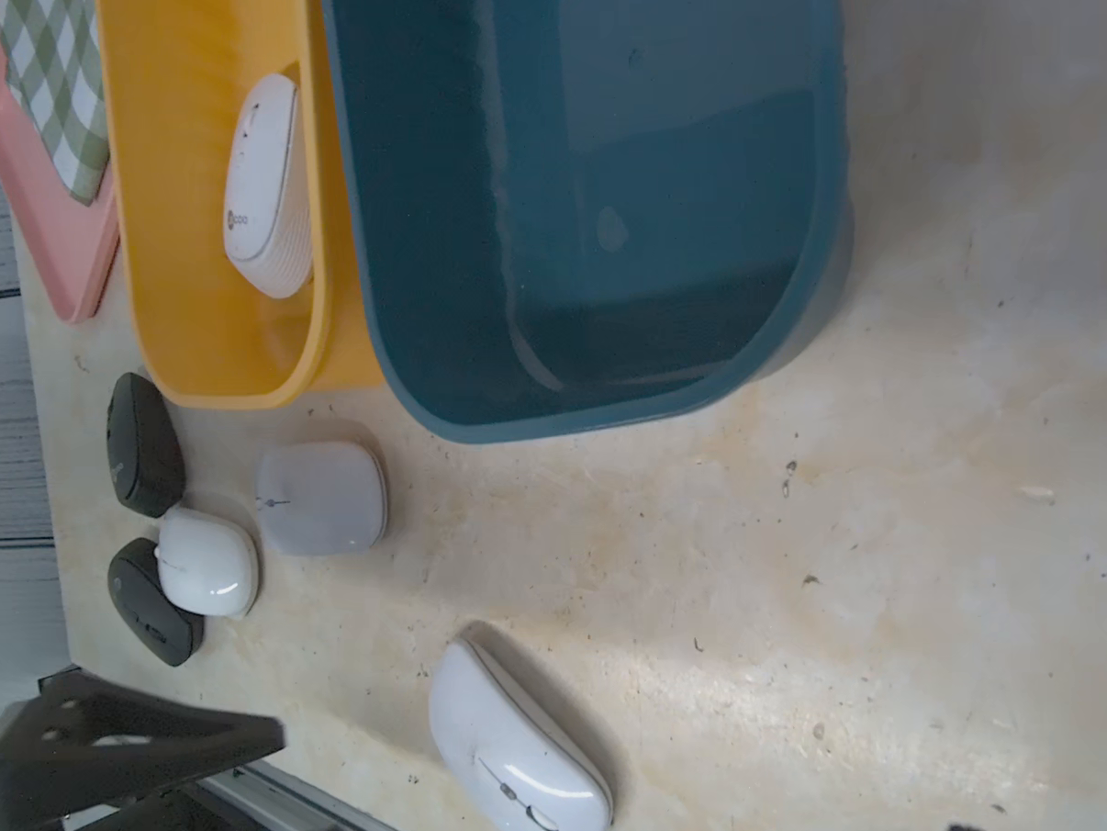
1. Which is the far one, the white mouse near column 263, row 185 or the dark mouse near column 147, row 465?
the dark mouse
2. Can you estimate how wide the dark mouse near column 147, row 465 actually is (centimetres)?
approximately 4.8 cm
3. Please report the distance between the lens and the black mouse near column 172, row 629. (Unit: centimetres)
approximately 42.8 cm
